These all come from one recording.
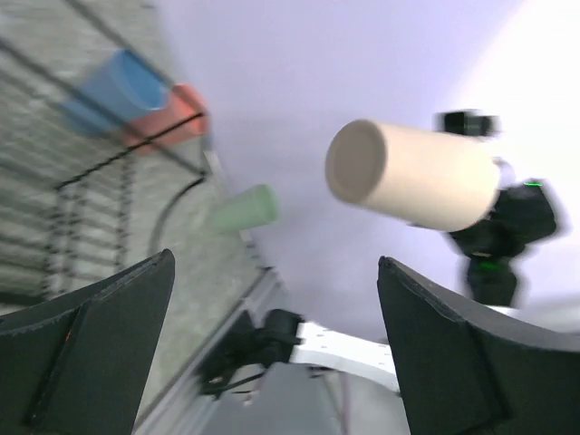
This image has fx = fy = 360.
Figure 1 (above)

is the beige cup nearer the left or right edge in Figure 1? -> Right.
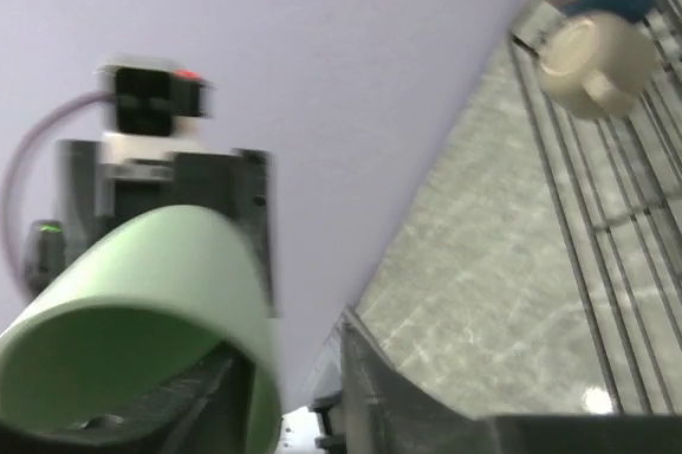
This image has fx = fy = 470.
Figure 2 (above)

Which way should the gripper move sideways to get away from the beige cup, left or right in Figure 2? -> Left.
